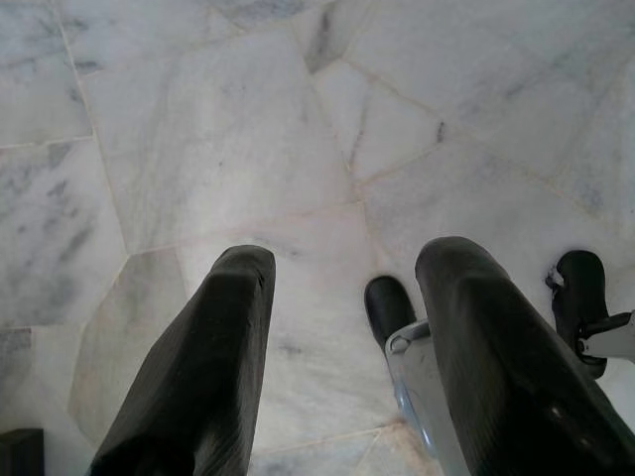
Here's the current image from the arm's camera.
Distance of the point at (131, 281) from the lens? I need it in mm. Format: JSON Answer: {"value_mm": 678}
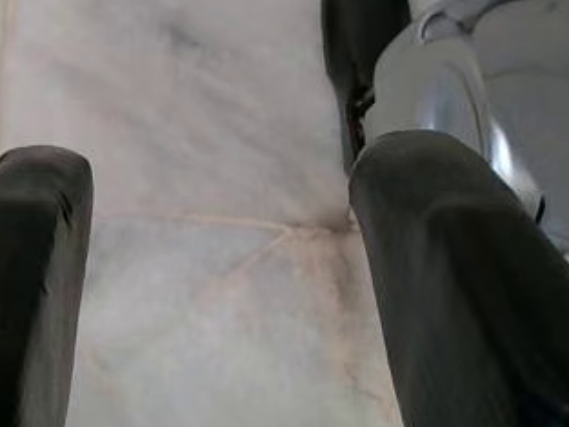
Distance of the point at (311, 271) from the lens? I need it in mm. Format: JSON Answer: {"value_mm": 670}
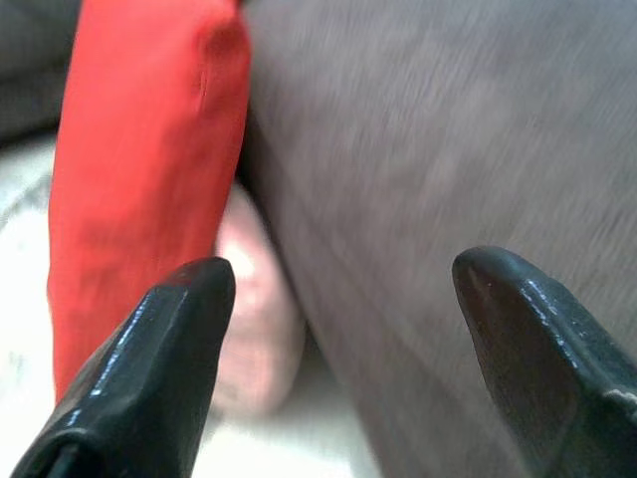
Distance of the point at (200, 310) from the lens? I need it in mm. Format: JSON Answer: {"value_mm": 76}
